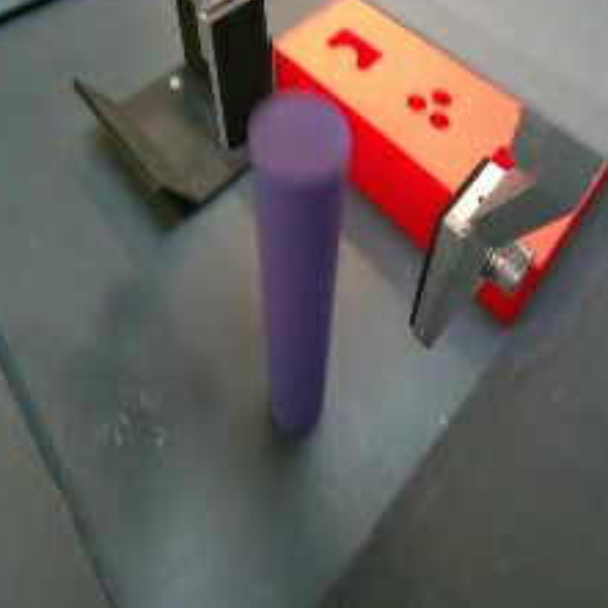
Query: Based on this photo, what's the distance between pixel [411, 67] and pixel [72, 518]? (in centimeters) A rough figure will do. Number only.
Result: 31
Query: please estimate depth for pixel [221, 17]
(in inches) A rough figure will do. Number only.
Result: 5
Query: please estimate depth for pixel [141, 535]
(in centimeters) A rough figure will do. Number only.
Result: 23
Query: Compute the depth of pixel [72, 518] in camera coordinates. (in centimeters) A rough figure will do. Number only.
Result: 22
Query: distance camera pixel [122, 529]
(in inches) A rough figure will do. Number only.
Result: 9
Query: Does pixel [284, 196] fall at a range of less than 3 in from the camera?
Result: No
